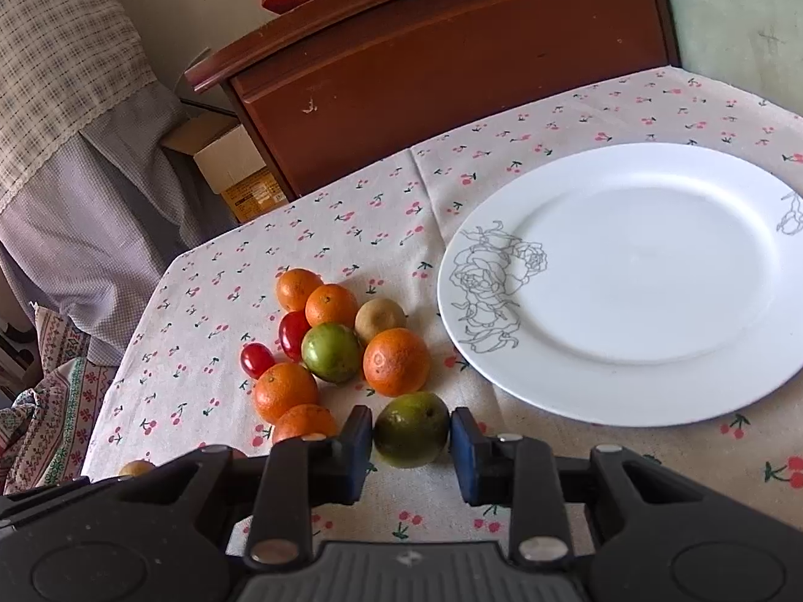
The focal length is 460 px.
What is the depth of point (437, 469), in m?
0.173
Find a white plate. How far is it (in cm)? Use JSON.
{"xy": [627, 283], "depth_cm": 19.6}
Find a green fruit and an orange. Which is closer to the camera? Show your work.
Green fruit: pixel (412, 424), depth ≈ 13.6 cm
Orange: pixel (395, 358), depth ≈ 19.5 cm
Depths: 13.6 < 19.5
Answer: green fruit
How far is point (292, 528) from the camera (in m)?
0.063
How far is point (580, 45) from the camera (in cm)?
36.6
